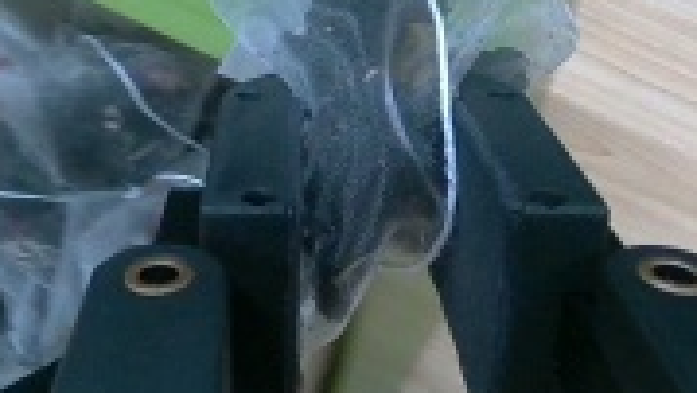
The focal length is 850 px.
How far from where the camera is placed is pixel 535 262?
0.255ft

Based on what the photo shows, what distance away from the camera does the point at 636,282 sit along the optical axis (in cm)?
7.2

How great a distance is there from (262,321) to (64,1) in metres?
0.176

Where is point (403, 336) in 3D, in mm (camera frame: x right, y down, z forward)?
(14, 36, 229)

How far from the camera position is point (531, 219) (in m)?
0.076

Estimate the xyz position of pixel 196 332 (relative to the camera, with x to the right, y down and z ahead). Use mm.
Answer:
(-12, 10, 64)

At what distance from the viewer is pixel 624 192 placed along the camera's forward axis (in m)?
0.327

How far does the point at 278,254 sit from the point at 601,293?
0.090 feet

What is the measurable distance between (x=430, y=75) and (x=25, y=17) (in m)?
0.166

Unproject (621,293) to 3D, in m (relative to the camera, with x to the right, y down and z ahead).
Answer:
(0.022, 0.008, 0.071)

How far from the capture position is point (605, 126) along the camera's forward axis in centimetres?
34.9

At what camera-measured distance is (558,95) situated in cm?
35.9

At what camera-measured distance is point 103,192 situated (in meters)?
0.188

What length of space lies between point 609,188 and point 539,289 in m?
0.261

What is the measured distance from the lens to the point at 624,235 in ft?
1.025

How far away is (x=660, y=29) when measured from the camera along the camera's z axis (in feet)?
1.288
